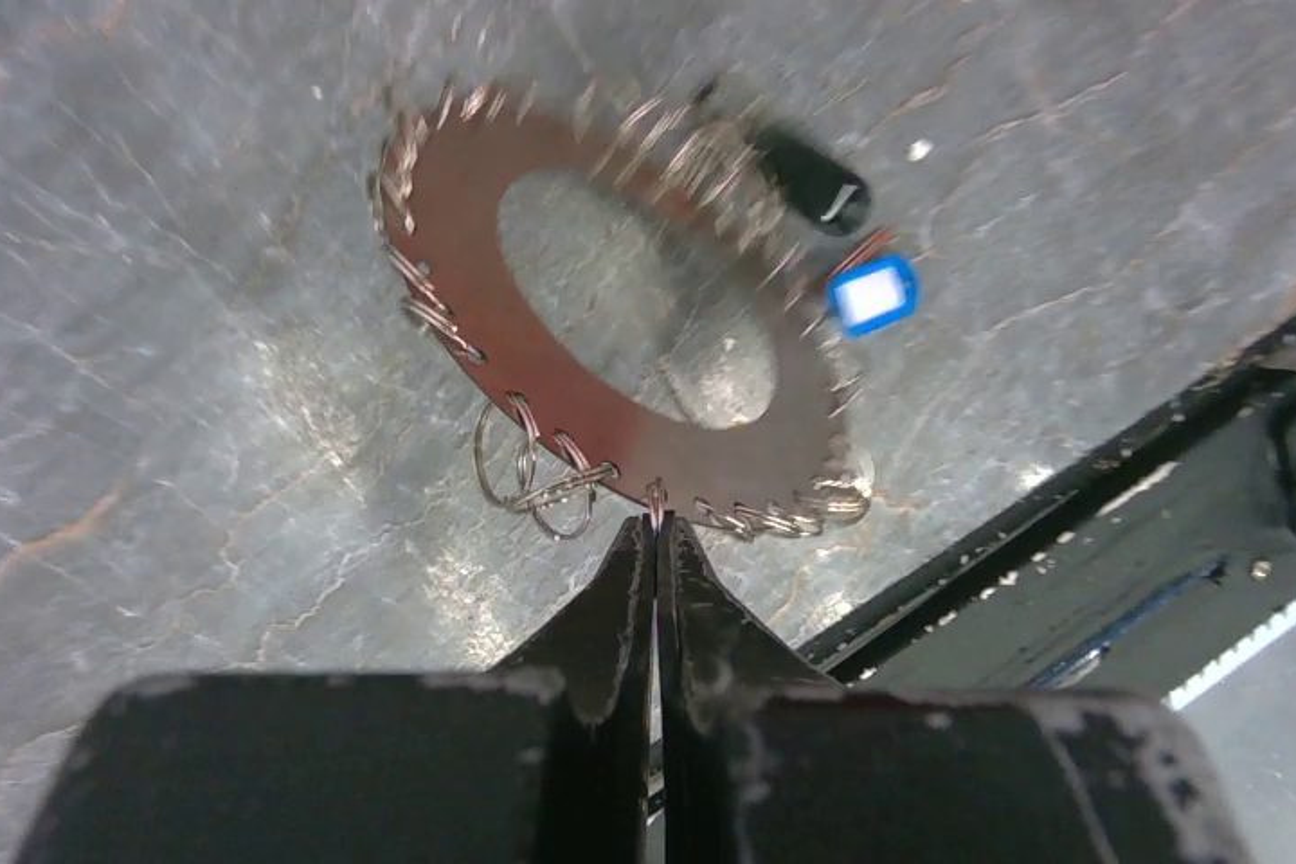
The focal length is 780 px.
(1) Longest visible extent of the blue tag seen at (873, 294)? (in inches)
Solution: around 1.4 inches
(2) Is the blue tag seen at (873, 294) more than 0.5 inches in width? Return a boolean.
Solution: true
(3) I want to know how far the black tag seen at (814, 180) is from the camera. (in inches)
Solution: around 10.5 inches
(4) Distance from the black tag seen at (814, 180) to the blue tag seen at (873, 294)? (in inches)
Solution: around 1.8 inches
